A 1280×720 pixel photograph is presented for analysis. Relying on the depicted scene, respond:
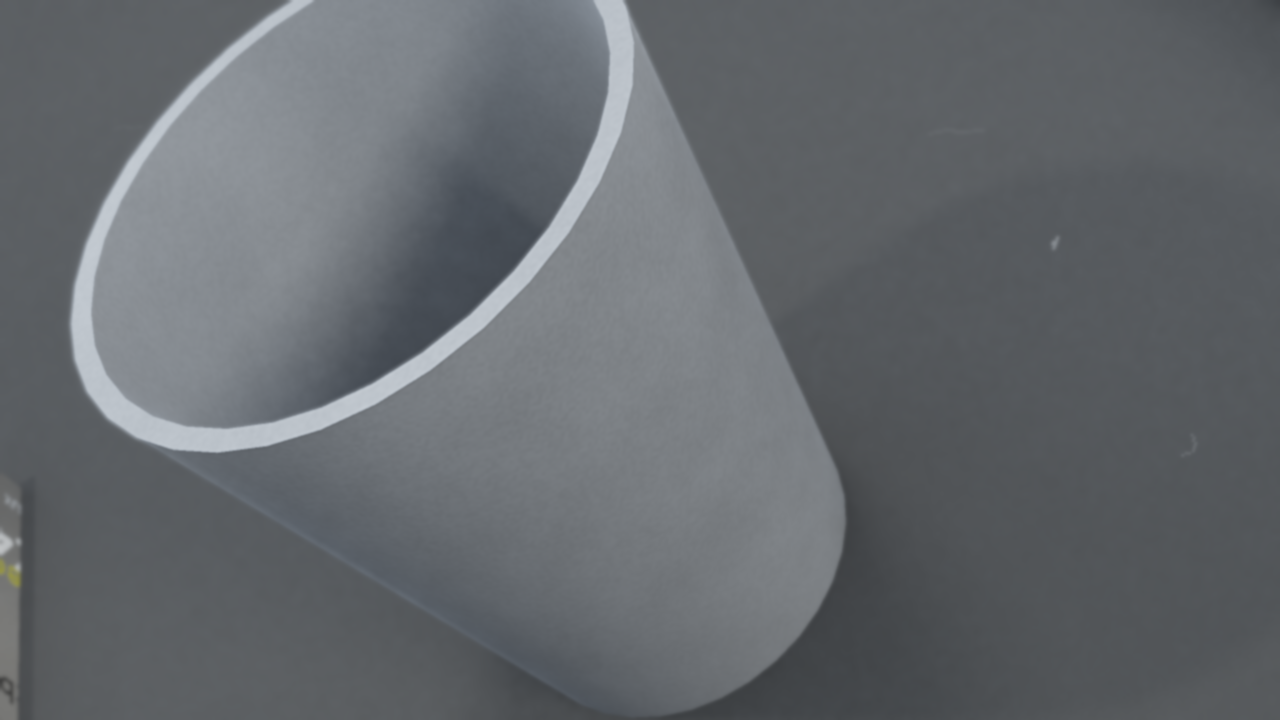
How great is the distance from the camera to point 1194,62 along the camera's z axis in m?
0.29

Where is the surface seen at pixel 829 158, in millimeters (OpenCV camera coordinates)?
(33, -35, 321)

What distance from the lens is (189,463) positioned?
21.1 centimetres

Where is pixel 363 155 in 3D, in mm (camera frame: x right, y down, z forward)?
(-39, -29, 262)

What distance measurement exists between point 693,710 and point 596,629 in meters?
0.03

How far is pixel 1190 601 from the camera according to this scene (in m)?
0.24

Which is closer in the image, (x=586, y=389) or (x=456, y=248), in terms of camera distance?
(x=586, y=389)

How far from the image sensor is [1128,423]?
26.2 centimetres

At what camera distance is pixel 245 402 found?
249mm

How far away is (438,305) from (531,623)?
59 mm

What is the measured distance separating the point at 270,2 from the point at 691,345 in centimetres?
25.2

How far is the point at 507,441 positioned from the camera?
0.21m

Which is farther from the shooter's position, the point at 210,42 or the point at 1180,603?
the point at 210,42

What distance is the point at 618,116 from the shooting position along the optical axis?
0.20 m

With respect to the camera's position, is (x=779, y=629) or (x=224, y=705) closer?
(x=779, y=629)

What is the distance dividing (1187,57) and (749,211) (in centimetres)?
7.7

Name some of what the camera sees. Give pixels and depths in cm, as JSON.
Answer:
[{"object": "cup", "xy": [542, 424], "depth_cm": 20.8}]

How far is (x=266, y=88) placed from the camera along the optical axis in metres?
0.25
